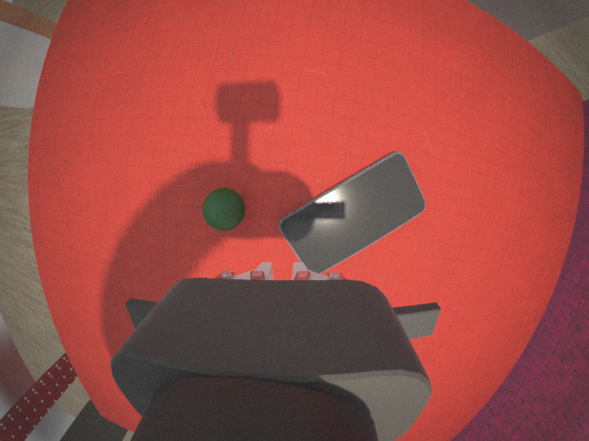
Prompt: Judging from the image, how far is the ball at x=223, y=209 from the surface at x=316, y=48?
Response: 181 millimetres

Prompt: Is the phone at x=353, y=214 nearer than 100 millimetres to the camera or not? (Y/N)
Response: N

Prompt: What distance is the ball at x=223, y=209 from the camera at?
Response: 196 millimetres

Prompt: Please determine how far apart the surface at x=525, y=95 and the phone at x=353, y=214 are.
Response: 314 millimetres

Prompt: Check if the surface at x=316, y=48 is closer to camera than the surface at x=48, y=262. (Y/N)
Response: Y

